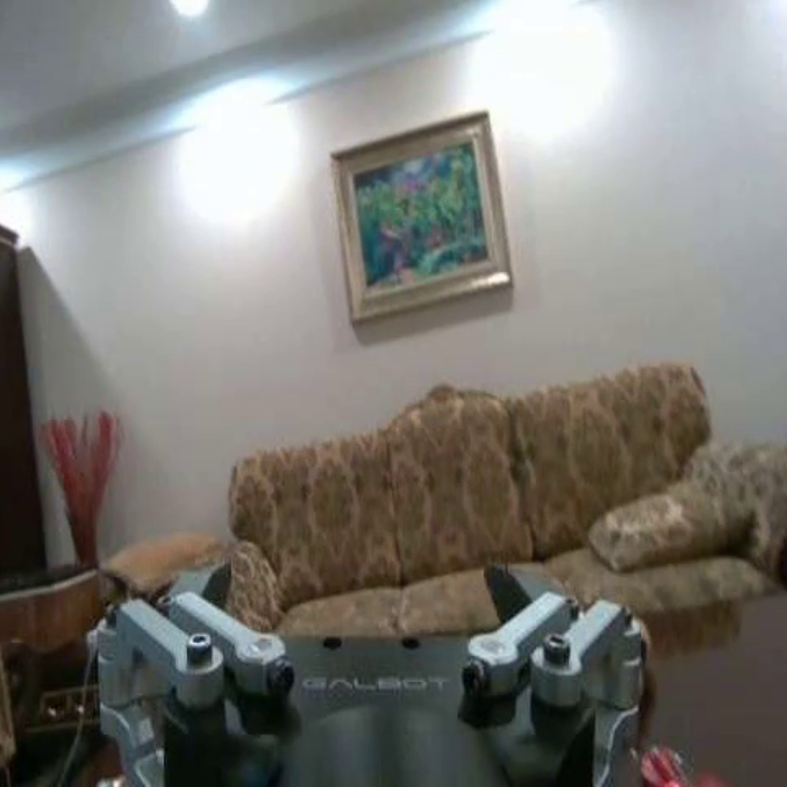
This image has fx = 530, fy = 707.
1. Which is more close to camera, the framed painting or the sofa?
the sofa
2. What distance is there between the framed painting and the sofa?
104 cm
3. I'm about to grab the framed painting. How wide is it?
78 cm
